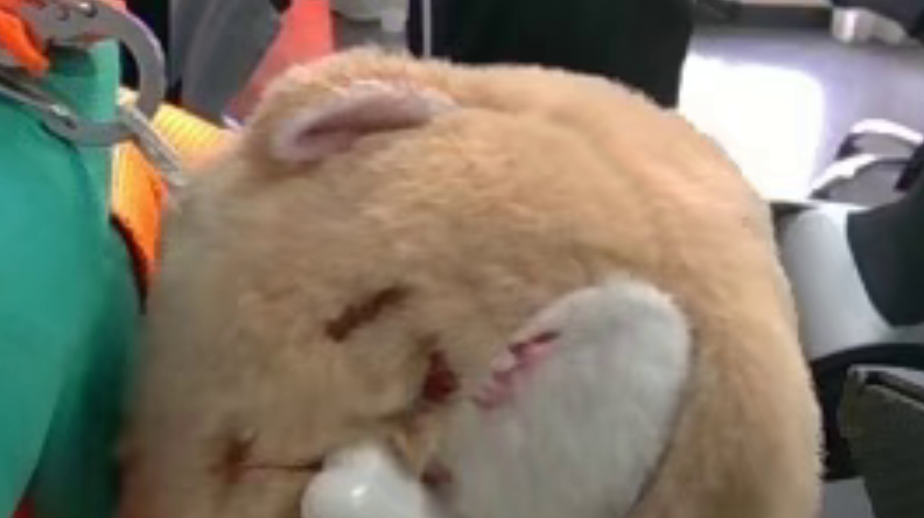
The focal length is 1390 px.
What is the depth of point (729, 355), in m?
0.134
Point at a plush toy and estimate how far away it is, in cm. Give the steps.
Pixel: (470, 463)
Edges: (129, 424), (815, 494)
Span in the image = sqrt((815 - 129)**2 + (494 - 424)**2) = 690 px
Physical span ~ 7.3 cm
Depth = focal length * physical span / span in the image = 1390 * 7.3 / 690 = 14.7 cm
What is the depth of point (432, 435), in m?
0.142
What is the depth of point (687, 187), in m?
0.145
